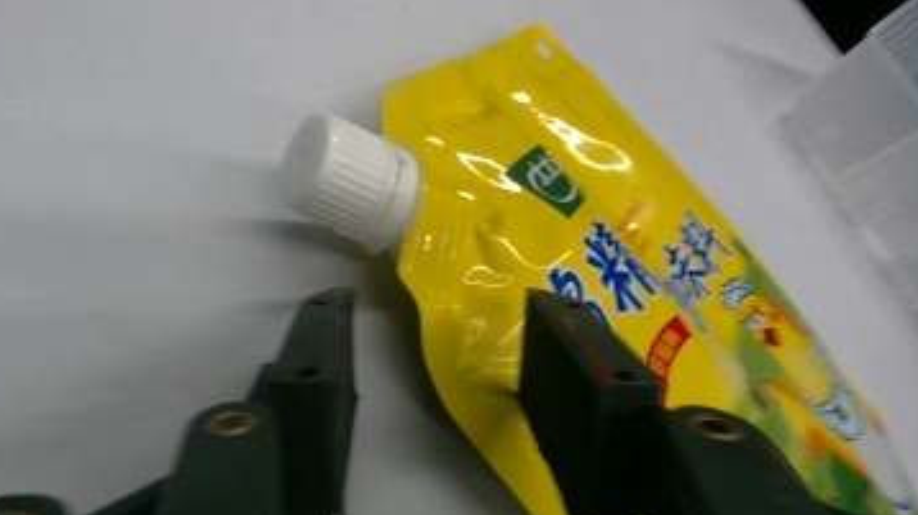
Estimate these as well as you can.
### How wide is the white screw cap from the gripper's point of view in cm?
1.8 cm

### How far is the white screw cap from me, looking through this camera in cm?
9.3 cm

### How far does the white screw cap extend at its longest in cm?
2.5 cm

